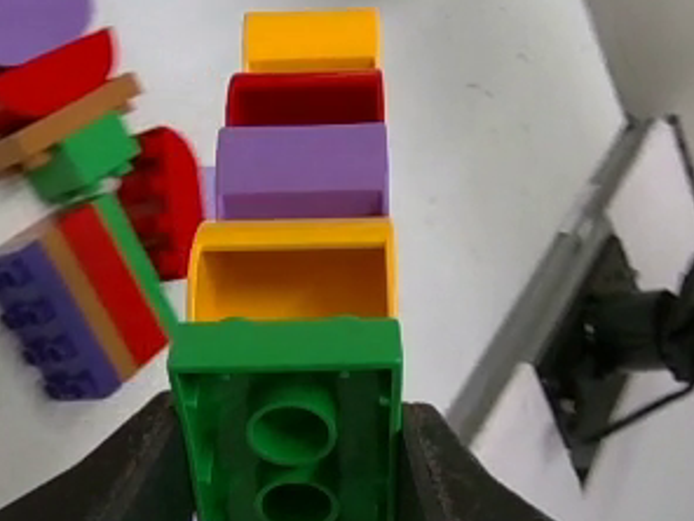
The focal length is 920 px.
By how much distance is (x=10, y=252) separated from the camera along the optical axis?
32.8 cm

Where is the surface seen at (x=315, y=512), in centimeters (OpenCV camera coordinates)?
(-0.5, 4.0, 14.4)

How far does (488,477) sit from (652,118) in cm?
88.0

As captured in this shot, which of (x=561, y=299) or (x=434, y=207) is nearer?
(x=434, y=207)

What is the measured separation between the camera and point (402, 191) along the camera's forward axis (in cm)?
56.3

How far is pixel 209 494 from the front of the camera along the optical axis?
0.140 meters

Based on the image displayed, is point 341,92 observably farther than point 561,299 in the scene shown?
No

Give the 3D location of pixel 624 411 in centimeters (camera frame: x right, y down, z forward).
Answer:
(23.1, 12.6, 76.3)

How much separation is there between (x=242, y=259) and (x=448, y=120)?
1.584 ft

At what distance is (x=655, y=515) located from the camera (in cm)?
80.4

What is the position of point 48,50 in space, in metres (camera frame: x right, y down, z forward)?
(-0.110, -0.077, 0.340)

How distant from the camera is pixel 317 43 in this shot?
0.213m

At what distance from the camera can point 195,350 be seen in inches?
4.98

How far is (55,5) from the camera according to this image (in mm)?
345

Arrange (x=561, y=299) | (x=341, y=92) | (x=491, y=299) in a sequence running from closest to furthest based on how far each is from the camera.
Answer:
(x=341, y=92) → (x=491, y=299) → (x=561, y=299)

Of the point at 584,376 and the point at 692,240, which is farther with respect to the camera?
the point at 692,240

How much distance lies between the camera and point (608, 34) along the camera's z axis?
0.918 m

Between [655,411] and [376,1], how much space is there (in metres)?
0.417

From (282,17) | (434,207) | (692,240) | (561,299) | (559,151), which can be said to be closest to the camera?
(282,17)

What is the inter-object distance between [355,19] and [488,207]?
43.7 centimetres

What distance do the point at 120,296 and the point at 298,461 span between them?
23.0cm

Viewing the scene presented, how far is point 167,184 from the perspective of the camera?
1.235ft

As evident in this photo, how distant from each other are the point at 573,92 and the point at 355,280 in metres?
0.671
